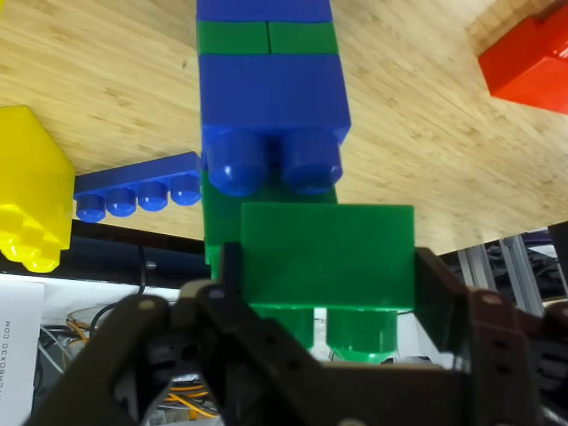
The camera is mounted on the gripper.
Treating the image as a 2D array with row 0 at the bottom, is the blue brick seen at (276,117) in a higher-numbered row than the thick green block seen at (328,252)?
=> yes
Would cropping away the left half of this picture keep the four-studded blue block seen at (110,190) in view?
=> no
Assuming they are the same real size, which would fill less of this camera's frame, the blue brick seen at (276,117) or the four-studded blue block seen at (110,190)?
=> the four-studded blue block
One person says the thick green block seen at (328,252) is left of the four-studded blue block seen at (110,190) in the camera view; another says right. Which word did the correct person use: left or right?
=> right
